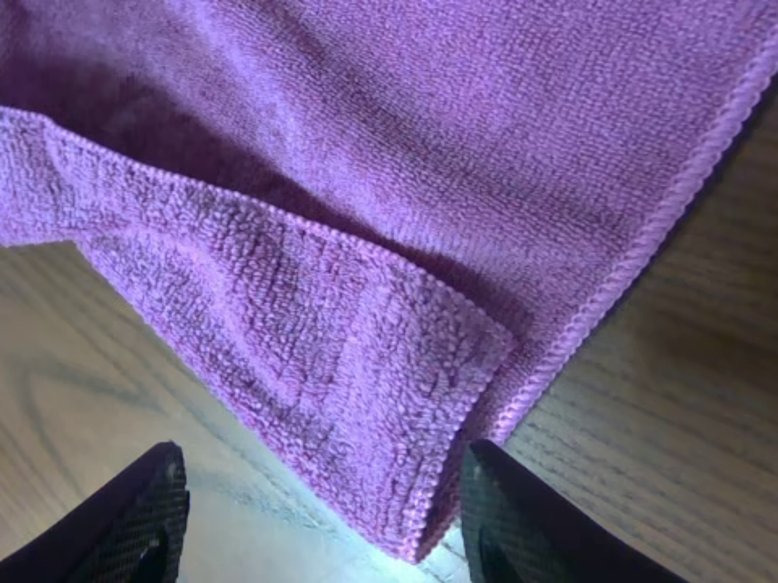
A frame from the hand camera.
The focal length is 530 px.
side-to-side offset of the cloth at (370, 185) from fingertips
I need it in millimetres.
I'd say 14 millimetres right.
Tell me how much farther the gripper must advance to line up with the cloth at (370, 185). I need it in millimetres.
That'd be 63 millimetres.
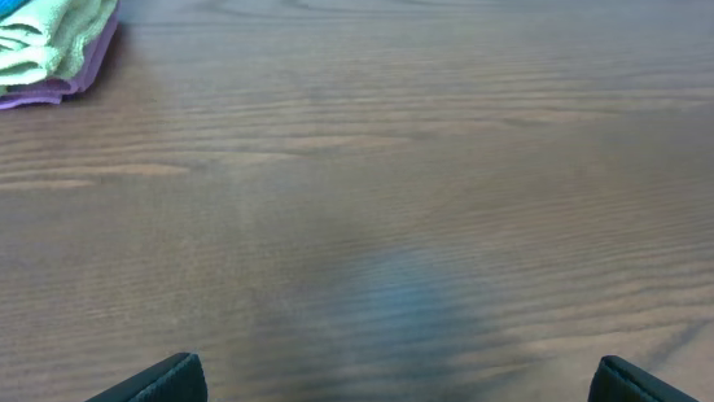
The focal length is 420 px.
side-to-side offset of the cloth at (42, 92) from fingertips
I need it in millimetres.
I'd say 263 millimetres left.
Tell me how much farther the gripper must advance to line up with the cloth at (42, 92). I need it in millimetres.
That'd be 252 millimetres.
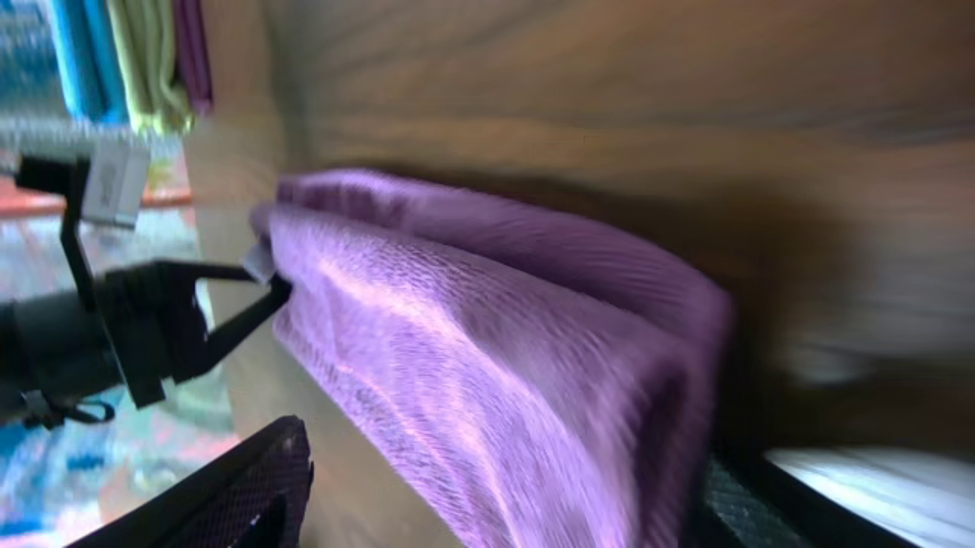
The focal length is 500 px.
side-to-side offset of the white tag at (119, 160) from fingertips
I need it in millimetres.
I'd say 184 millimetres left.
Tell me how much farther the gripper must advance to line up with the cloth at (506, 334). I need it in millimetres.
That'd be 11 millimetres.
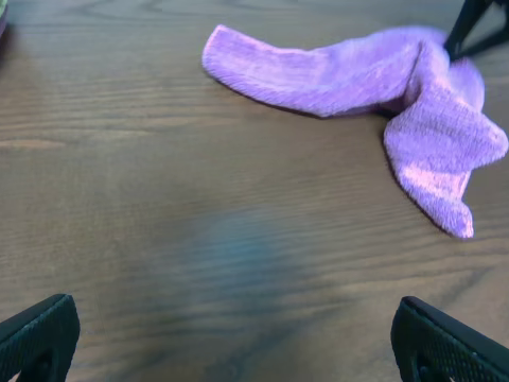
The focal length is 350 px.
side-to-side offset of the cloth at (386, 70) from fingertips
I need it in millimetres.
I'd say 140 millimetres right.
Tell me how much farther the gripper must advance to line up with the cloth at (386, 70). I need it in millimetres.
That'd be 259 millimetres.
